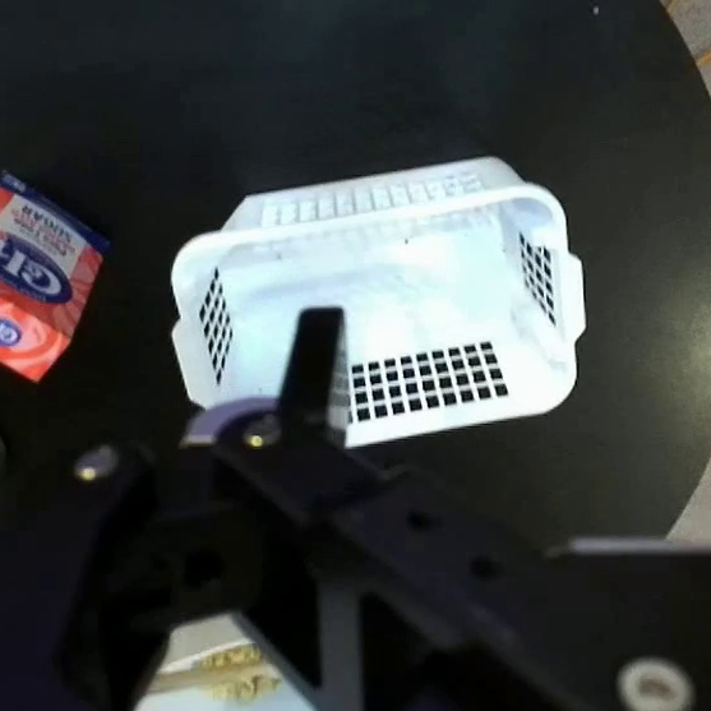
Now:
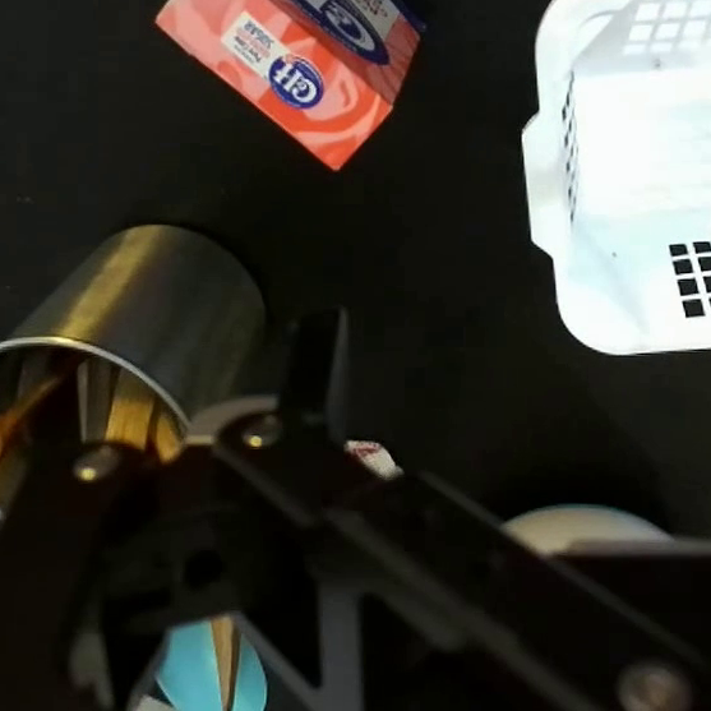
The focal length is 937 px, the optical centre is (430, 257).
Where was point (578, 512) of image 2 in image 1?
hidden
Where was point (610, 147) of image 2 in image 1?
[256, 311]
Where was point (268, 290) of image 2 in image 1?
[7, 436]
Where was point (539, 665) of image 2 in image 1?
on the gripper
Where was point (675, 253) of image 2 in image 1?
hidden
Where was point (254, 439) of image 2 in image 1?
on the gripper
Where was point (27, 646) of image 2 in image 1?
on the gripper
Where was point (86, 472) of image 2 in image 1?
on the gripper
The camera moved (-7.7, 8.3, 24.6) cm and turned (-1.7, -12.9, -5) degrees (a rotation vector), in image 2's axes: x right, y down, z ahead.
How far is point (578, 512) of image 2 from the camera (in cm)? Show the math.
Match in image 1: hidden, so can't triangulate
Depth by eye ≈ 66.2 cm
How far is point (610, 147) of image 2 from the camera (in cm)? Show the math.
Match in image 1: (256, 311)
Lens distortion: small
Without the rotation = (256, 311) rotated by (1.7, 12.9, 5) degrees = (466, 276)
Disparity in x = 466 - 610 = -144 px
Pixels from centre = 466 - 430 = 36 px
Depth = (focal length · move right - pixels from centre · move ahead) / disparity = (937 · (-7.7) - 36 · 24.6) / (-144) = (-7214.9 - 885.6) / (-144) = -8100.5 / (-144) = 56.3 cm
